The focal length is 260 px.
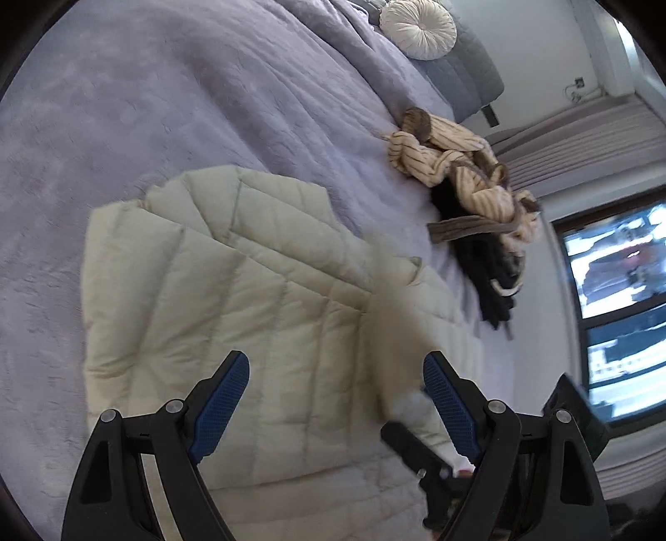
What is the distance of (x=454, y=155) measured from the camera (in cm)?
51.1

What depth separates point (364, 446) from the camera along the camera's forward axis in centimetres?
19.5

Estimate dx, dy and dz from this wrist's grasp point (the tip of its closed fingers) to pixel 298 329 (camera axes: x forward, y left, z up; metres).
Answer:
(0.058, 0.028, 0.000)

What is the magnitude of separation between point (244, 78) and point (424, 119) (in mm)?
436

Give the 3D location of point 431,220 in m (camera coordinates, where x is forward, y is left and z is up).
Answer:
(0.480, -0.192, 0.127)

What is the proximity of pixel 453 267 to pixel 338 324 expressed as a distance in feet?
1.206

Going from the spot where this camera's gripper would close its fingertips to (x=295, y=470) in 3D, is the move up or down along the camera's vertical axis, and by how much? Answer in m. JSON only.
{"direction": "down", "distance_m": 0.103}

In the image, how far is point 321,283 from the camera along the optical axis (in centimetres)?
21.9

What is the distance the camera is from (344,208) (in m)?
0.292

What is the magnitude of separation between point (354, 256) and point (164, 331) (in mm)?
185

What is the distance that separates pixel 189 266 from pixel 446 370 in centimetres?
14.8

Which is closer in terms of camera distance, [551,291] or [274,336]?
[274,336]

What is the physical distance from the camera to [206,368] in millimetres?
138

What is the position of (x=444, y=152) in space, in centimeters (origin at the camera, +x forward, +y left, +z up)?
(52.2, -26.2, 31.5)

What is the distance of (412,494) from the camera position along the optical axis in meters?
0.215

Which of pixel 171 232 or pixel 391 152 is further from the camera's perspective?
pixel 391 152

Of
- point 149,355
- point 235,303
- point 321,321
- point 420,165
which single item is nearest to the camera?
point 149,355

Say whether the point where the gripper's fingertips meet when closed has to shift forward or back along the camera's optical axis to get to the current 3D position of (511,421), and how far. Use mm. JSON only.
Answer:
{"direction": "back", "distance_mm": 72}

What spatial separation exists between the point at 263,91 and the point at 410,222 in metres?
0.309

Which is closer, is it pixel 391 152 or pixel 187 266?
pixel 187 266

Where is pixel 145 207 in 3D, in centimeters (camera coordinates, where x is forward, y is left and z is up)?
(12.3, 11.9, 4.7)

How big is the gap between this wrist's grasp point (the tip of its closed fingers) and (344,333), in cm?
8.3

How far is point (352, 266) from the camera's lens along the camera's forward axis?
0.815 ft

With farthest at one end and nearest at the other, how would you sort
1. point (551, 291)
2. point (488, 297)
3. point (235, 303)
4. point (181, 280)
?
point (551, 291)
point (488, 297)
point (235, 303)
point (181, 280)

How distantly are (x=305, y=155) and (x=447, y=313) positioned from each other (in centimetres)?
28.6

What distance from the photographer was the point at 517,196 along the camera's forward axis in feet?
1.737

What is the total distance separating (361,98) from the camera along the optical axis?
0.469m
